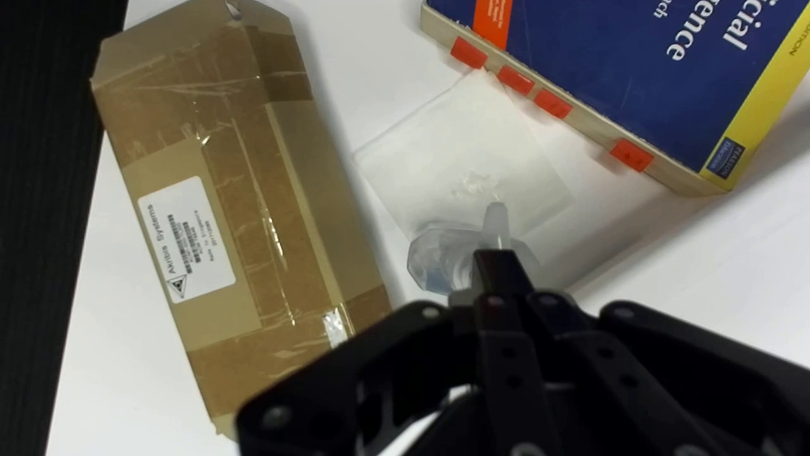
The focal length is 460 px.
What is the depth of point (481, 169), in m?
0.358
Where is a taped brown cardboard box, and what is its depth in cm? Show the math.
Pixel: (226, 152)
Endpoints: (147, 241), (342, 171)
Apparent size = √((342 − 147)² + (241 − 171)²) = 207 px
Physical size ≈ 13.9 cm
Depth = focal length × physical size ÷ apparent size = 460 × 13.9 ÷ 207 = 30.9 cm
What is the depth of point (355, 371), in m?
0.098
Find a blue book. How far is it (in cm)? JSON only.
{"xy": [667, 75], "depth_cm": 31.1}
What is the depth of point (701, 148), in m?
0.310
